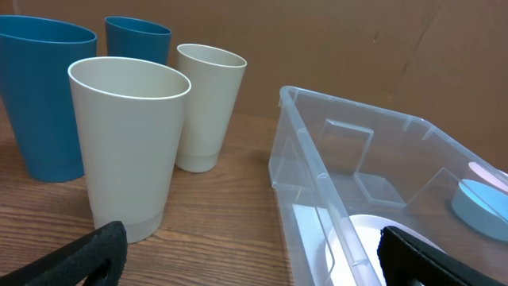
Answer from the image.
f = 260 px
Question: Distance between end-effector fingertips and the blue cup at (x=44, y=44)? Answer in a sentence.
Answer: The blue cup at (x=44, y=44) is located 0.252 m from the end effector's fingertips.

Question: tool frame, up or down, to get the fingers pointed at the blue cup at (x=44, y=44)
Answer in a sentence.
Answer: For pointing at the blue cup at (x=44, y=44), the required vertical shift in the gripper frame is up.

